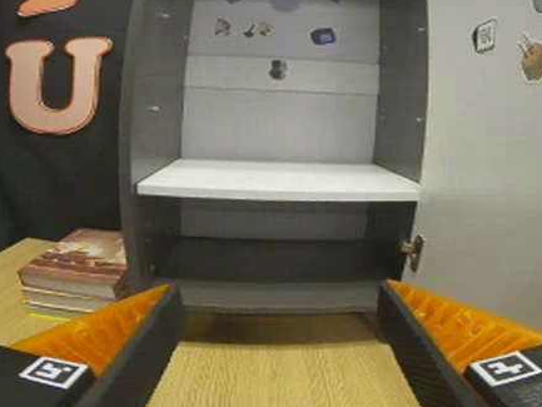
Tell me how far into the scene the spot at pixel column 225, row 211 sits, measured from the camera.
It's about 34.0 inches away.
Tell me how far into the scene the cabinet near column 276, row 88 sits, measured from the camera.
It's about 28.6 inches away.
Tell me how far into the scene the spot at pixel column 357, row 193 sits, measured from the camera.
It's about 20.1 inches away.
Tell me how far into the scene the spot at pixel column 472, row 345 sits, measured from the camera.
It's about 3.9 inches away.
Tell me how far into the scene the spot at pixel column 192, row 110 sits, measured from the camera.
It's about 28.9 inches away.
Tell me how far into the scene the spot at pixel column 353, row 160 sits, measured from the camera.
It's about 30.2 inches away.
